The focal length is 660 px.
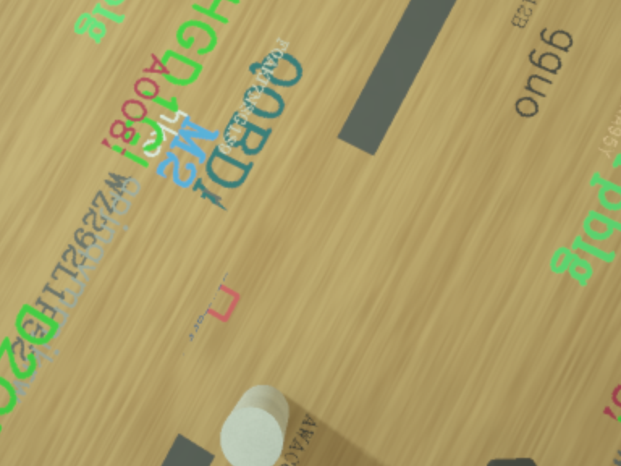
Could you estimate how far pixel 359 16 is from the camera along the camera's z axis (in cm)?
30.9

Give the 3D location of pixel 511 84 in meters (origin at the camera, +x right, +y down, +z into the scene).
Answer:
(0.088, -0.067, 0.305)

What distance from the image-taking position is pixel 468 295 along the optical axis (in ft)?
0.98

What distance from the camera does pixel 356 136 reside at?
0.30 metres

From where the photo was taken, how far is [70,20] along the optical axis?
30.9 cm

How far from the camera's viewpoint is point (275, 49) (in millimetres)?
307

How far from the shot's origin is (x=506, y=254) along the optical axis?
11.78 inches

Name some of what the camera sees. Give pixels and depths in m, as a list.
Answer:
- cylinder (256,429): 0.237 m

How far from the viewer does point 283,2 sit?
309 millimetres

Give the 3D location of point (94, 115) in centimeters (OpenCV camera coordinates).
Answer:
(-10.5, -5.7, 30.5)

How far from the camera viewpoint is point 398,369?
0.968ft
